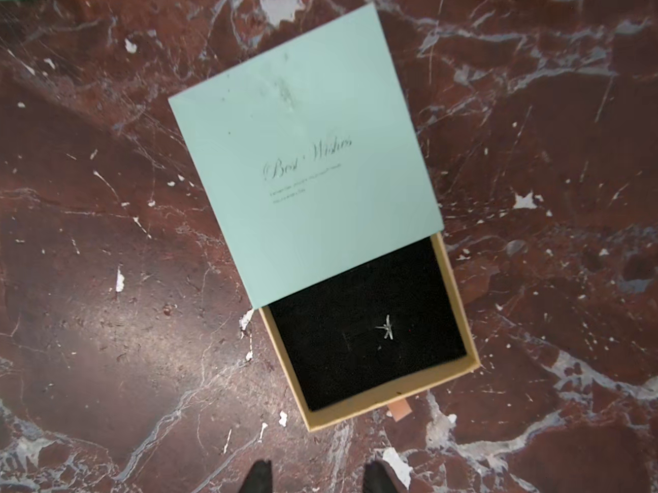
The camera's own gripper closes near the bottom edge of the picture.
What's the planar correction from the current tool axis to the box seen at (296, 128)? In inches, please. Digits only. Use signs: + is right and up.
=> (-0.3, 3.0)
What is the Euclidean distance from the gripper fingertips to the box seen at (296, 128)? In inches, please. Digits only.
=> 4.8
